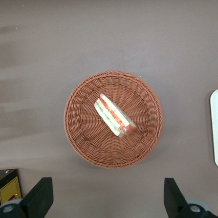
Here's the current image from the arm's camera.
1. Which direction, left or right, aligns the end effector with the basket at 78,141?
Left
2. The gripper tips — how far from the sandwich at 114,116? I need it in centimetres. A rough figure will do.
35 centimeters
